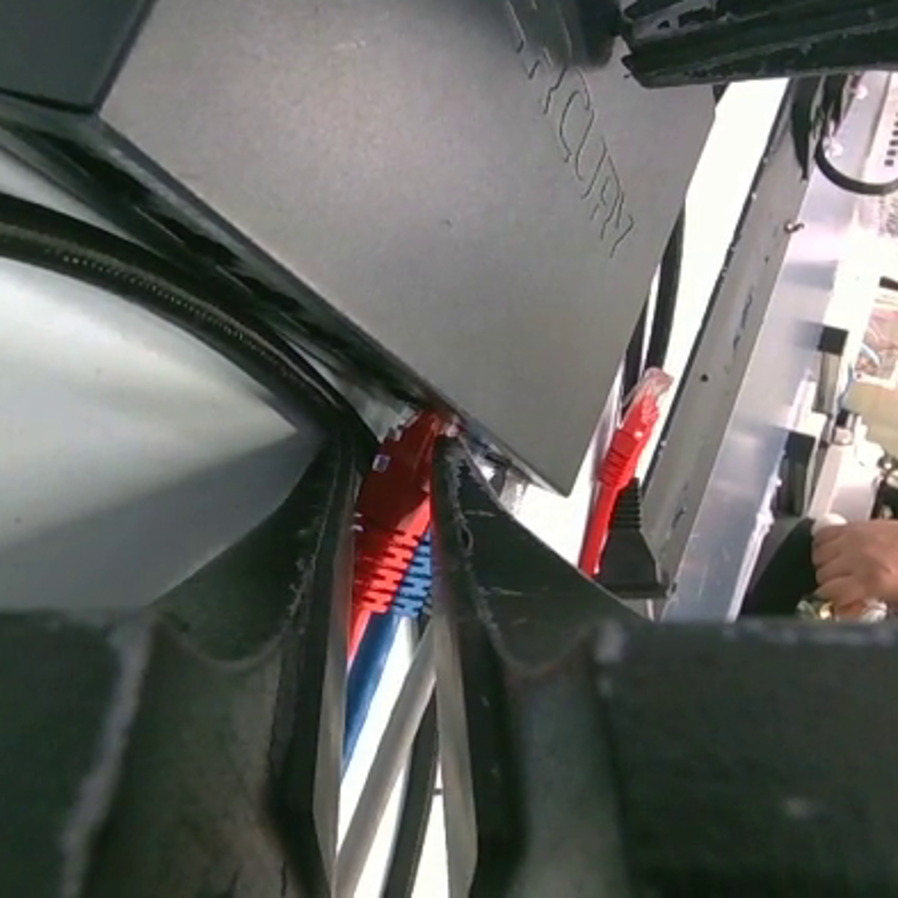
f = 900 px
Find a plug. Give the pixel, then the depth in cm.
(396, 499), 15.2 cm
